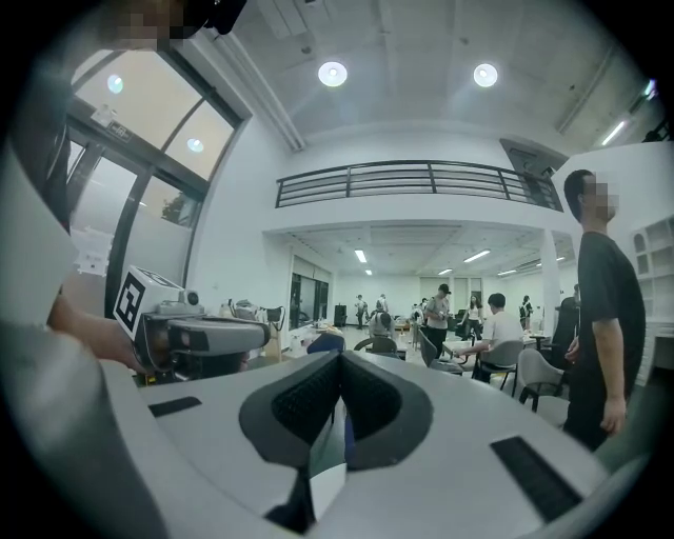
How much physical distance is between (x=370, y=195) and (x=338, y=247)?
2.316 meters

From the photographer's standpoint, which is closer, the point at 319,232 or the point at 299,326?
the point at 319,232

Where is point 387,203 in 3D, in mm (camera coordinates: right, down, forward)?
(828, -1147, 2559)

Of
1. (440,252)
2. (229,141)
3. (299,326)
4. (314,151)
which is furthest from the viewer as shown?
(299,326)

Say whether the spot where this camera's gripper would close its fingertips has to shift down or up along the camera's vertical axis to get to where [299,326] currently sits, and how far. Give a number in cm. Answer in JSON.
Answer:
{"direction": "down", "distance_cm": 197.1}

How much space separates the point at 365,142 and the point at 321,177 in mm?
1488

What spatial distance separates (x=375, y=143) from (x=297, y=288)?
4.815 m

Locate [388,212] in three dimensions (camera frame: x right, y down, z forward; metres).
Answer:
(0.829, -0.983, 2.532)

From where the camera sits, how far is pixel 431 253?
181.11 inches

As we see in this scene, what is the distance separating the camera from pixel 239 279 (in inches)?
105.87

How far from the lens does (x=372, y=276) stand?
7.510m

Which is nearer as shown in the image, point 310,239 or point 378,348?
point 378,348

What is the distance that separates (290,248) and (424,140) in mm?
4426

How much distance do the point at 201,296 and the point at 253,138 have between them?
3288mm

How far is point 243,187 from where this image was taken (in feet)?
8.562

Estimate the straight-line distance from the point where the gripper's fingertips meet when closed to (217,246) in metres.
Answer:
2.935

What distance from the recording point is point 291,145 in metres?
3.627

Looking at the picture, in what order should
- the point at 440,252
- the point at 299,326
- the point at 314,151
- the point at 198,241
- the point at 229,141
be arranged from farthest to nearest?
the point at 299,326 > the point at 440,252 > the point at 314,151 > the point at 229,141 > the point at 198,241

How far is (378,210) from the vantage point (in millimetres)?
2580

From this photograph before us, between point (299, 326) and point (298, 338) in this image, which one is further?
point (299, 326)

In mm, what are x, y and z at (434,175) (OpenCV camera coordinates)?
(1912, -1906, 2631)

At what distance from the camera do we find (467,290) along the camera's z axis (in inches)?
276.56

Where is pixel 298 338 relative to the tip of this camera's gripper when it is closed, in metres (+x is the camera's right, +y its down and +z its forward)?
(-1.028, 1.701, 3.740)

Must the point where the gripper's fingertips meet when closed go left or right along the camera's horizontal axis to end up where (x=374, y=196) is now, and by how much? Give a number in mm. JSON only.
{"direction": "right", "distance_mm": 637}

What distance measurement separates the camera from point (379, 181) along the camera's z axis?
2.881 m

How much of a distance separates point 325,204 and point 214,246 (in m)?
2.080

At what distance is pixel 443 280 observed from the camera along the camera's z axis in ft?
23.164
